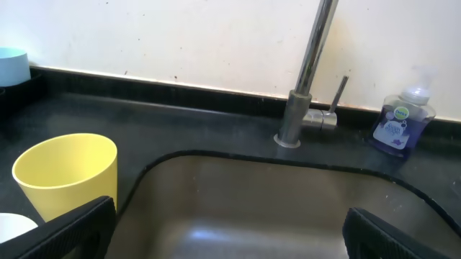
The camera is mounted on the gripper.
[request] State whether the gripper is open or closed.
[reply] The gripper is open, with its two fingers spread wide apart.
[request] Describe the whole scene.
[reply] A sink with a metal faucet is set in a dark countertop against a pale wall. A yellow cup and part of a white object are on the left, with a light blue container behind them. A clear bottle with purple liquid stands on the right, and dark gripper fingers show at the bottom edge.
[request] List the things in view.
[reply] Yellow cup, light blue container, white object, faucet, sink, soap bottle, countertop, wall, gripper fingers
[request] How far is the faucet at pixel (310, 72) displaced sideways from the gripper fingers (centimeters)?
[reply] Right 11.4 cm
